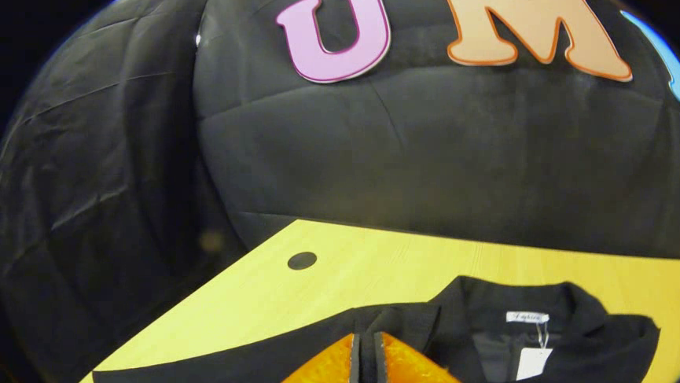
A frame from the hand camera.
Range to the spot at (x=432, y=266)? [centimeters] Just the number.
34.3
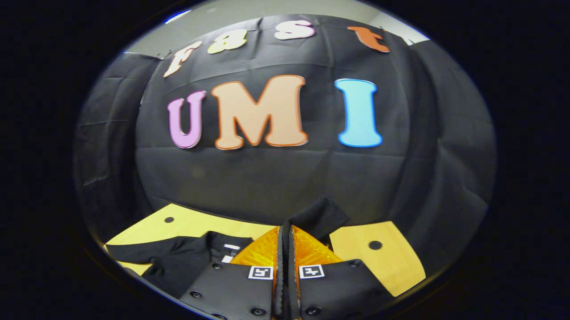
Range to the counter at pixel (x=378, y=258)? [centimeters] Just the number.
29.6
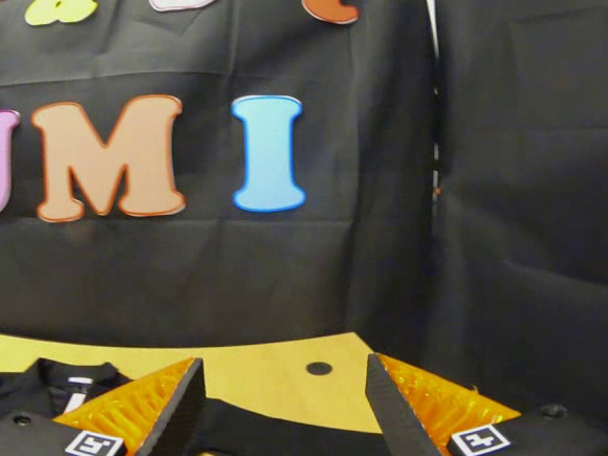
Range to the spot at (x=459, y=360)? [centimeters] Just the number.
88.8
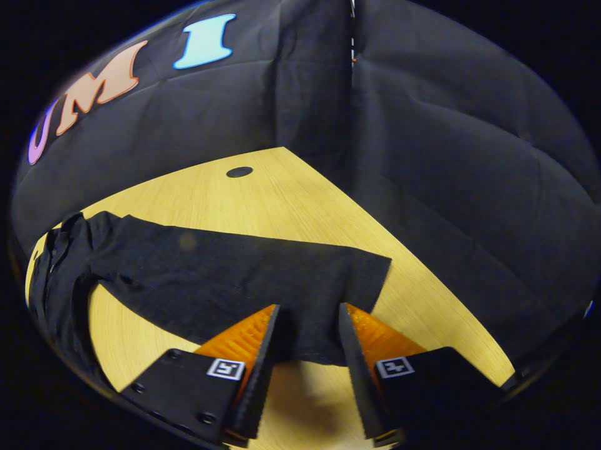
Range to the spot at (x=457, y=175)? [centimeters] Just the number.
42.5
